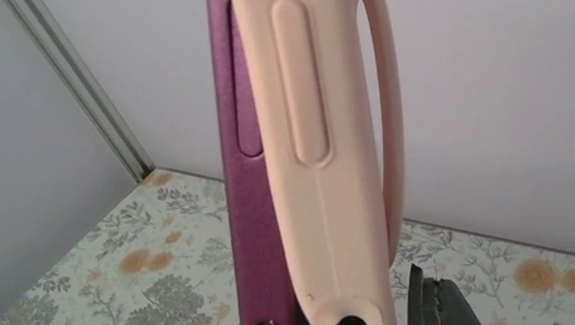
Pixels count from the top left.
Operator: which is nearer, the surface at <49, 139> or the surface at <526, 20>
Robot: surface at <526, 20>
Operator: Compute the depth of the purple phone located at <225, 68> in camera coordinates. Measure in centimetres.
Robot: 5.8
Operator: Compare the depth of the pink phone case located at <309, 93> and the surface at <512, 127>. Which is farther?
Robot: surface at <512, 127>
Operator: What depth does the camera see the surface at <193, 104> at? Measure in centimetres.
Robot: 72.2
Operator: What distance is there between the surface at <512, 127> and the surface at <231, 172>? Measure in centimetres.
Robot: 42.6
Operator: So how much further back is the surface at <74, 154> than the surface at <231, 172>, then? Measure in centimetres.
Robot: 80.4
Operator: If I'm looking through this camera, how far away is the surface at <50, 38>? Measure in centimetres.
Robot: 78.7
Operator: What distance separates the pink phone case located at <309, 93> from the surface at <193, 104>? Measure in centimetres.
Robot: 68.1
